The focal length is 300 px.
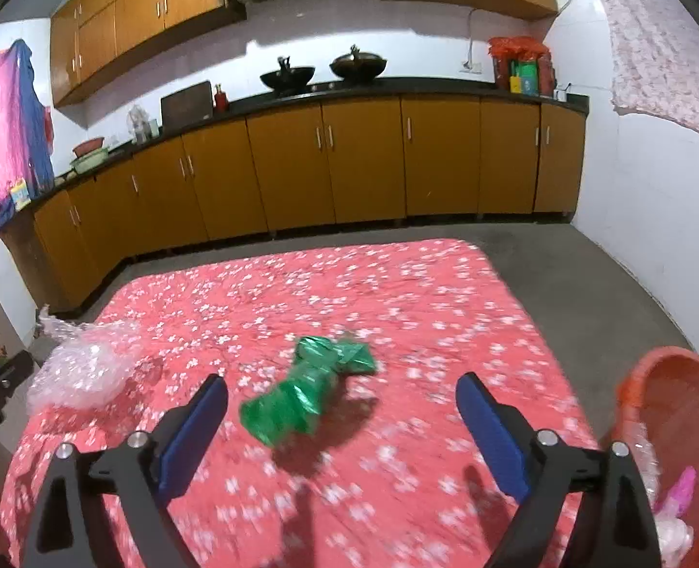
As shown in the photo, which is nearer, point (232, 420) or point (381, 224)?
point (232, 420)

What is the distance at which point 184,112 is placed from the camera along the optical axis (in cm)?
154.7

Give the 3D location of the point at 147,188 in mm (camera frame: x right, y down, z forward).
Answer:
(-1178, -577, 1384)

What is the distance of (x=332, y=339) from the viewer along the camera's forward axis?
248mm

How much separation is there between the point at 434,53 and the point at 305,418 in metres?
2.103

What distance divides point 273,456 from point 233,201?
5.025ft

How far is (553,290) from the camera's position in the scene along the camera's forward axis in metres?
1.021

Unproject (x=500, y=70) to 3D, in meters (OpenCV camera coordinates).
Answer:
(0.967, -1.384, 1.360)

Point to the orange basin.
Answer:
(684,418)

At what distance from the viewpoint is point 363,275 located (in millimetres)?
327

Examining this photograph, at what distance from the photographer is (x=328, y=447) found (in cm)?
16.5

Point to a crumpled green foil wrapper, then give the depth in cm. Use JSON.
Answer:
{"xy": [309, 391], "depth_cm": 15.7}

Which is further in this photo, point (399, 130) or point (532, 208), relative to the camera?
point (532, 208)

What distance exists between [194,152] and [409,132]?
1.093m

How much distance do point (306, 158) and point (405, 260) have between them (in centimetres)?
120.5

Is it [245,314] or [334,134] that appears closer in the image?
[245,314]

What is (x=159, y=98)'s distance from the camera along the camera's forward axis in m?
1.497

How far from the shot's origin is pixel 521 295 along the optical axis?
3.351ft

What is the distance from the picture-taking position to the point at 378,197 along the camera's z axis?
147.9 centimetres
